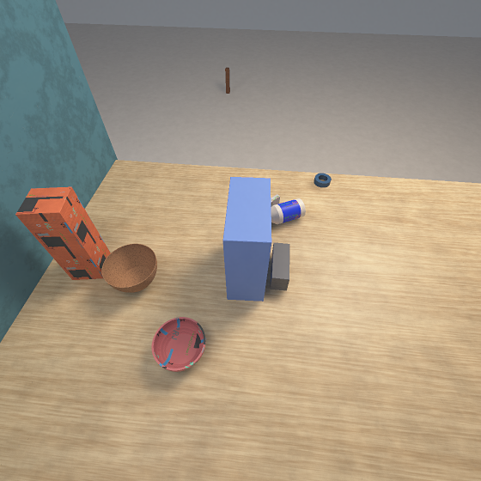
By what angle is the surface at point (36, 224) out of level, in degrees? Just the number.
90
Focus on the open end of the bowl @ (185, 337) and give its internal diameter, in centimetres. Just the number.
10
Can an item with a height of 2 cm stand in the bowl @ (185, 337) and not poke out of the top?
yes
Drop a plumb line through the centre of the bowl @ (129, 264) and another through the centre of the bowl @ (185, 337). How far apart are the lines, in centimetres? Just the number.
23
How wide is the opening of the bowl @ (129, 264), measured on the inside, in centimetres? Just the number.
13
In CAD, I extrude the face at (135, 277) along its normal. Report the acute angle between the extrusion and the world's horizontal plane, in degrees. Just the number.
90
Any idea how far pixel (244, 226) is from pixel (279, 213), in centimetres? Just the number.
30
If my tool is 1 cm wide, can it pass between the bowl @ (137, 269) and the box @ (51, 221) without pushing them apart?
yes
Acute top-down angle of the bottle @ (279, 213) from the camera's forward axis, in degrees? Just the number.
68
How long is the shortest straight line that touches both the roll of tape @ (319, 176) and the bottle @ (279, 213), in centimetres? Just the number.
14
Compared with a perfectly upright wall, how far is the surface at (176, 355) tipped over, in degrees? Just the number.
90
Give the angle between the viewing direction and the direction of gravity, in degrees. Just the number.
39
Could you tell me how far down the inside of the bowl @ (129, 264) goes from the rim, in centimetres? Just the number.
7
